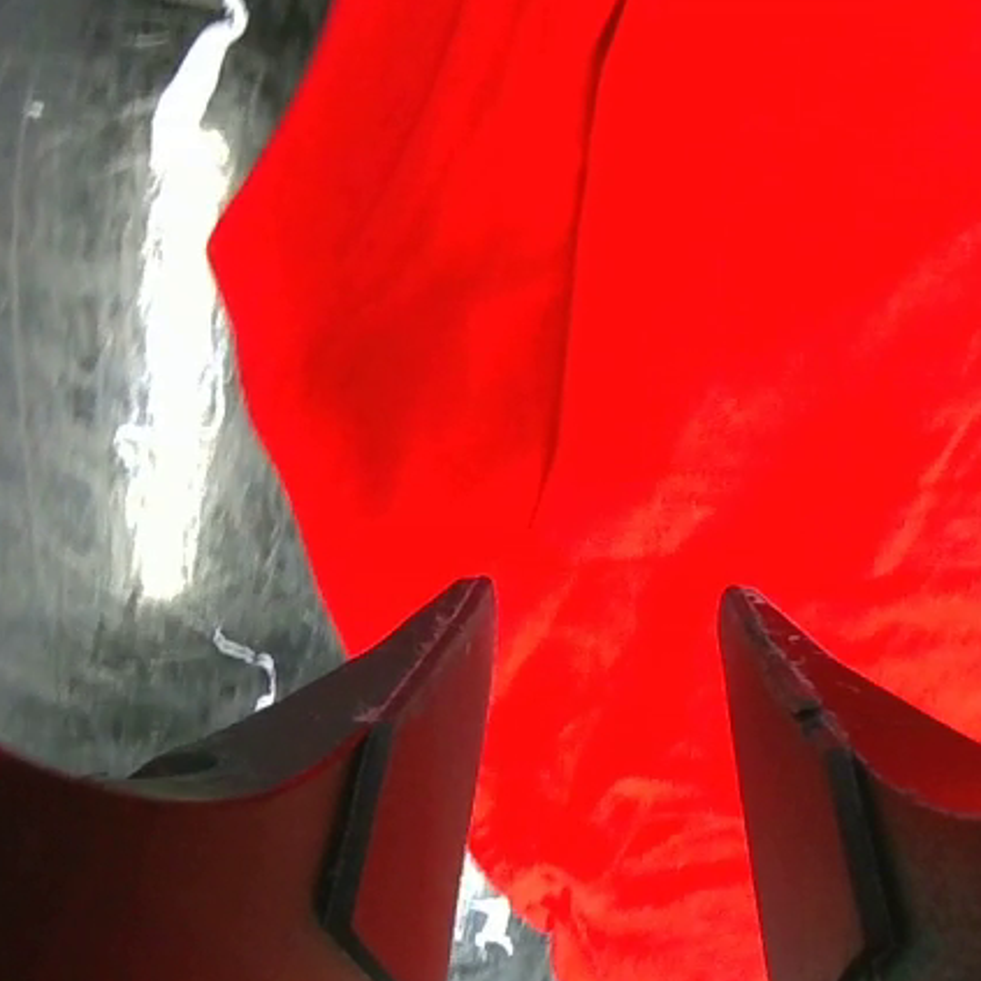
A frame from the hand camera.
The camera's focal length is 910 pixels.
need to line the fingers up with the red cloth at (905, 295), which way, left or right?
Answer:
right
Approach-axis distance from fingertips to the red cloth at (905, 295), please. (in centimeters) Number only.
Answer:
6.1
